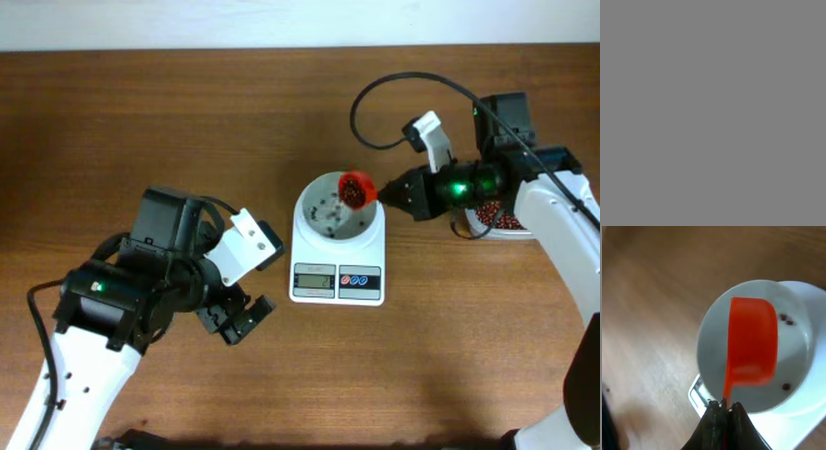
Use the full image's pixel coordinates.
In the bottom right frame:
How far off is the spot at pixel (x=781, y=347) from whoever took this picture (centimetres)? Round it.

The camera is 20 cm from the spot at pixel (x=781, y=347).

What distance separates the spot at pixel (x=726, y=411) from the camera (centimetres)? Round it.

Maybe 8 cm.

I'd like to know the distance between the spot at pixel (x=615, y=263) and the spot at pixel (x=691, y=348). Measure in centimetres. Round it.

46 cm or so.

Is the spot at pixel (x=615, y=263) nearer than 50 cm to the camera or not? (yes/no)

no

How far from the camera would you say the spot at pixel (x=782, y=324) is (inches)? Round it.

It's about 8 in away.

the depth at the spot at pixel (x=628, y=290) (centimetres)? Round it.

I'd estimate 54 cm.

